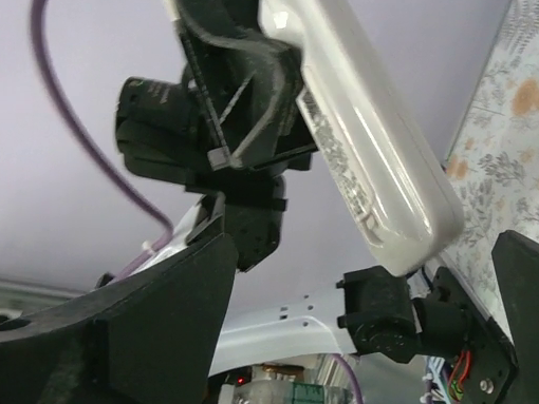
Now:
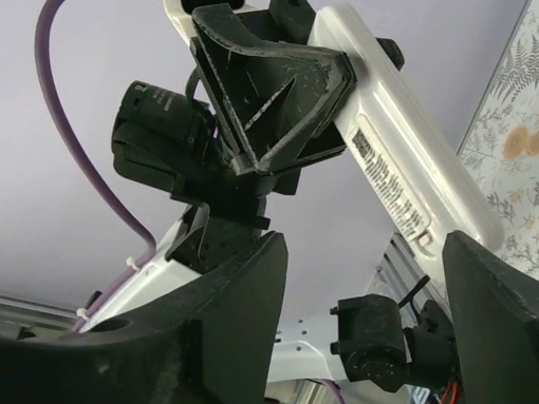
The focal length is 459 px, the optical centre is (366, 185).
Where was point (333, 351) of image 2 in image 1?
[340, 325]
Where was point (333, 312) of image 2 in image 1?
[339, 286]
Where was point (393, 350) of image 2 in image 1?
[402, 321]
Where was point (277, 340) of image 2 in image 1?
[283, 317]
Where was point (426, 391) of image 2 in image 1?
[441, 360]
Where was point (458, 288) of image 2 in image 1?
on the gripper
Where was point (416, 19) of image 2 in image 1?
out of view
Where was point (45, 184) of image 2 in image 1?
[51, 171]
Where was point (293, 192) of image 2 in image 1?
moved
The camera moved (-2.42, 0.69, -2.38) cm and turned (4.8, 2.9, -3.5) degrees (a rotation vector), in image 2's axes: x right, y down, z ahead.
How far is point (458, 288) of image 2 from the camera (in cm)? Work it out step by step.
Same point in image 1: it moves with the camera, so can't triangulate
Depth by eye ≈ 12.7 cm
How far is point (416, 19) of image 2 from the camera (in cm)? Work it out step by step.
Same point in image 1: out of view, so can't triangulate
Depth by eye ≈ 72.2 cm
